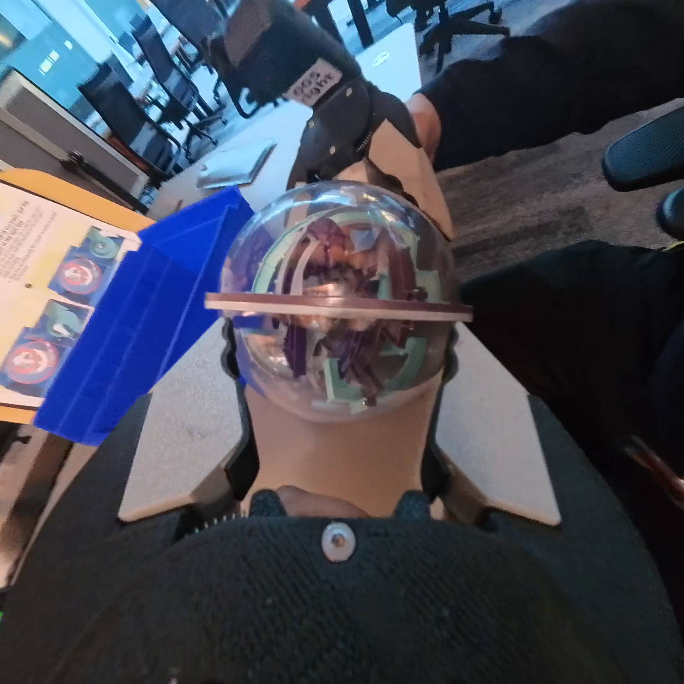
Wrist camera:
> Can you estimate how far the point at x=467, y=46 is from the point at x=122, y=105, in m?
Approximately 2.46 m
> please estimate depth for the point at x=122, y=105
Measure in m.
Approximately 2.18 m
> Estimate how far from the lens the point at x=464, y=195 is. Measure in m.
Approximately 1.27 m
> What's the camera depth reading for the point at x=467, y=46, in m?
Approximately 1.73 m
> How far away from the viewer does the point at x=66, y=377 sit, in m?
Approximately 0.34 m
